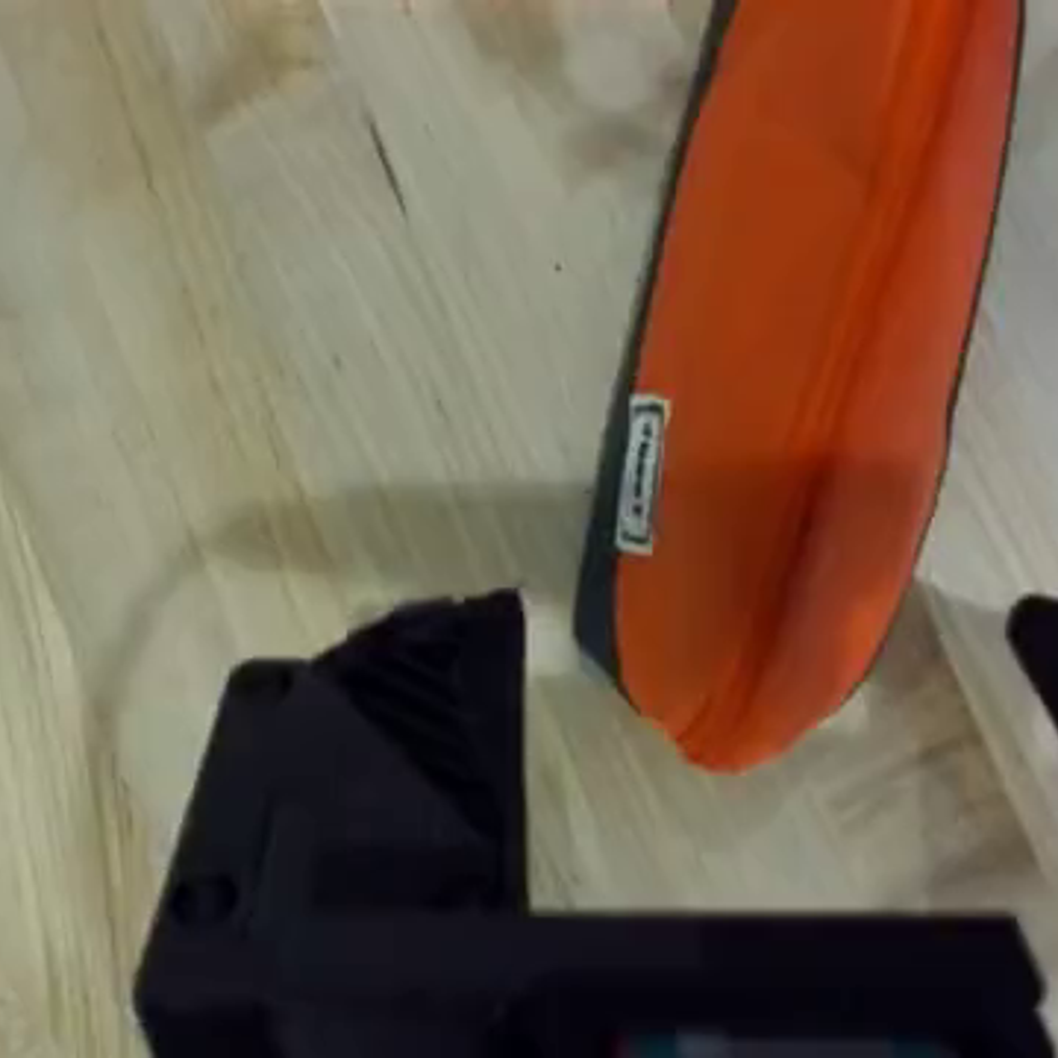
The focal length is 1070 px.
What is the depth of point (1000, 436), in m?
0.29
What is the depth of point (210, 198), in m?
0.31
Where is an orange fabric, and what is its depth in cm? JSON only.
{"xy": [844, 151], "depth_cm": 20.3}
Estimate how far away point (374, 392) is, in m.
0.30
